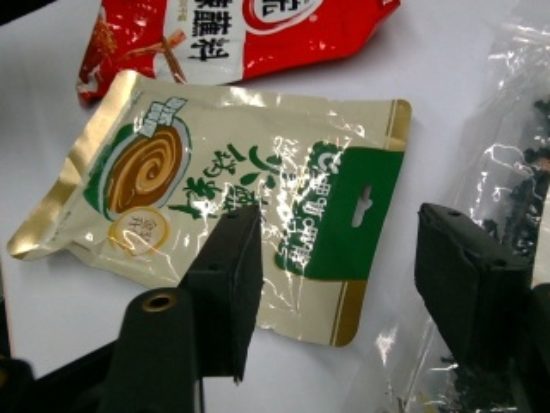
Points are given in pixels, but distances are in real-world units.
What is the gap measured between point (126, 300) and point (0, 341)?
0.17 meters

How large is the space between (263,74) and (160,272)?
0.14m

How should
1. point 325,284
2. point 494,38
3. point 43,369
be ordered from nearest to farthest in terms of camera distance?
point 325,284 < point 43,369 < point 494,38

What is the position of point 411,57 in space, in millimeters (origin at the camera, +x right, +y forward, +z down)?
(83, 220, -91)

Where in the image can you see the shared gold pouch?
[238, 198]

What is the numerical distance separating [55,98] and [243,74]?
13.8 cm

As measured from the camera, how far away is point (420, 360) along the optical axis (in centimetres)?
13.1

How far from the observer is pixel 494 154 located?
16.5 centimetres

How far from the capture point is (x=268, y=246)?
0.17 metres

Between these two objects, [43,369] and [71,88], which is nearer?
[43,369]

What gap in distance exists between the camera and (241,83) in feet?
0.79

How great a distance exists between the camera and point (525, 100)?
0.570 ft

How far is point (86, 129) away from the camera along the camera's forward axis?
230mm

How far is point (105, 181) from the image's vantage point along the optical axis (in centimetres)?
21.1

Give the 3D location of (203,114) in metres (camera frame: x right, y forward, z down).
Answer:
(-0.041, 0.221, -0.053)

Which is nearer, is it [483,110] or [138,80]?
[483,110]

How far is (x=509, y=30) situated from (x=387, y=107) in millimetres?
101

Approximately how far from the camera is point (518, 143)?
0.16 metres
